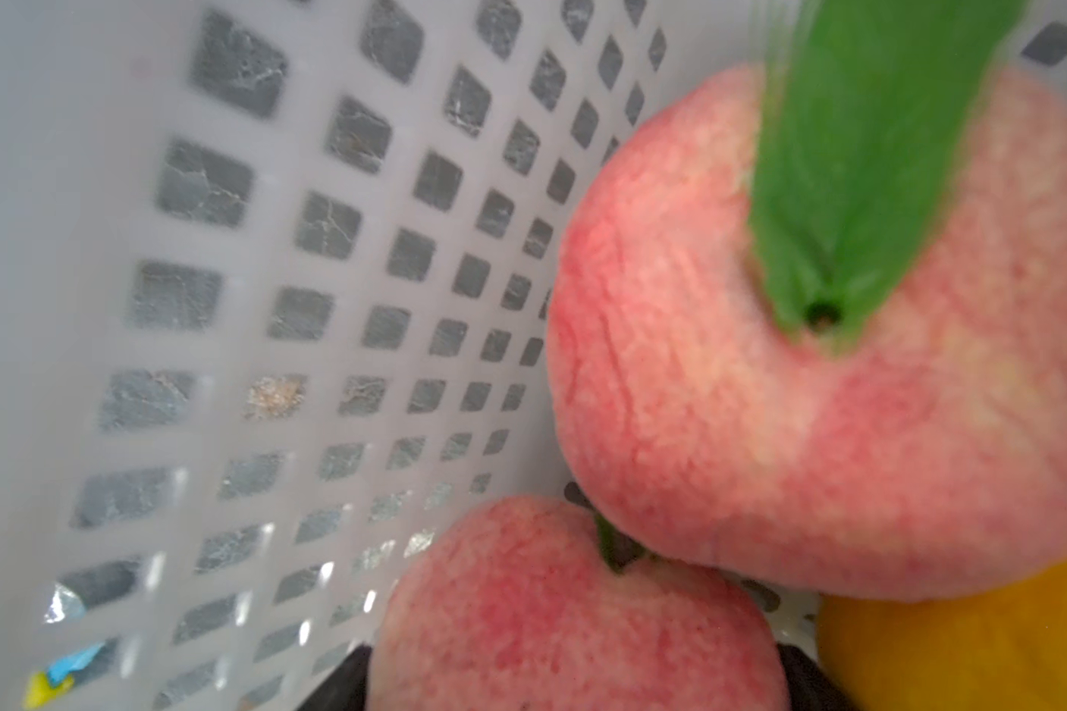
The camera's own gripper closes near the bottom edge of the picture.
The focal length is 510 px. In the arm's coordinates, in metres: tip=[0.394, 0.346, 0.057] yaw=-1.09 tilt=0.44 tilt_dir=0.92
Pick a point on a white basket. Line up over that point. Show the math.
White basket: pixel (88, 165)
Spot straight below the gripper: (572, 682)
Error right in the image ≈ -0.026 m
Error up in the image ≈ 0.070 m
Image right, in the arm's axes = (cos(yaw), sin(yaw)) = (cos(-1.09), sin(-1.09)) = (0.462, -0.887)
Image up, in the arm's axes = (-sin(yaw), cos(yaw)) = (0.887, 0.462)
Move = error right × image right + error up × image up = -0.026 × (0.462, -0.887) + 0.070 × (0.887, 0.462) = (0.050, 0.055) m
Goal = tip + move = (0.394, 0.346) + (0.050, 0.055) = (0.444, 0.401) m
Distance to move = √(0.050² + 0.055²) = 0.074 m
Lined up to begin with (within 0.02 m)? 0.074 ≥ 0.02, so no
